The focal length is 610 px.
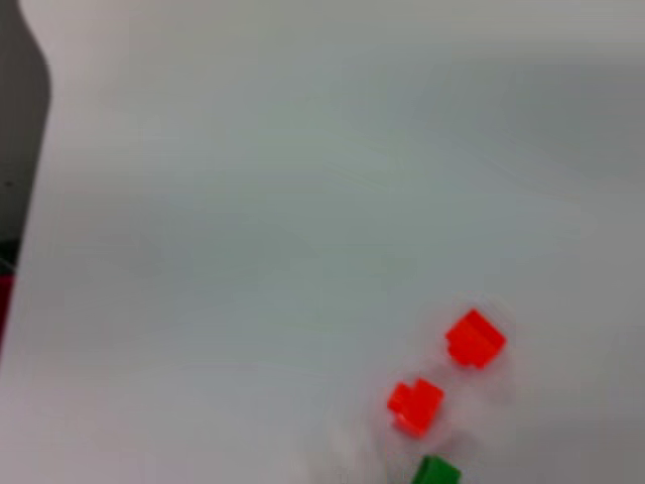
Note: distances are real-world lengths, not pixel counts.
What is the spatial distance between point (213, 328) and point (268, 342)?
0.020 metres

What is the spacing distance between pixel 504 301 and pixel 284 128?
105 millimetres

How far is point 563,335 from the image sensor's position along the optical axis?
209mm

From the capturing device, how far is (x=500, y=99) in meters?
0.243

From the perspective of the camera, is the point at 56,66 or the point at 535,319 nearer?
the point at 535,319

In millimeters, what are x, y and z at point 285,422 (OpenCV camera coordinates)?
(-14, 59, 200)

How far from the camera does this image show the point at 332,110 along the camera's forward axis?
24.2cm

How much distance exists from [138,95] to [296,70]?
64 millimetres

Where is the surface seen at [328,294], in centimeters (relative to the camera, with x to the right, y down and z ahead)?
(0.0, 1.8, 21.5)

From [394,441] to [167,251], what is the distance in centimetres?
10.3

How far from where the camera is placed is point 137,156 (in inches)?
9.26

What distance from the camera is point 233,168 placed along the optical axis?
0.764 ft

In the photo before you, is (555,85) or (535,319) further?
(555,85)

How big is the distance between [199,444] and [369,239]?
0.090 metres

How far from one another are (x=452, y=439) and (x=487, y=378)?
0.023m

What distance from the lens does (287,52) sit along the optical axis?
251 millimetres

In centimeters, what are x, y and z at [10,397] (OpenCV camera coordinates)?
(-10.5, 5.1, 20.4)

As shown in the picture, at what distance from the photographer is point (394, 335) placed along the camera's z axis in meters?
0.210

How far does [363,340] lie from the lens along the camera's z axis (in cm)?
20.9

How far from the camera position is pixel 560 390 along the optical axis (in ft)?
0.666
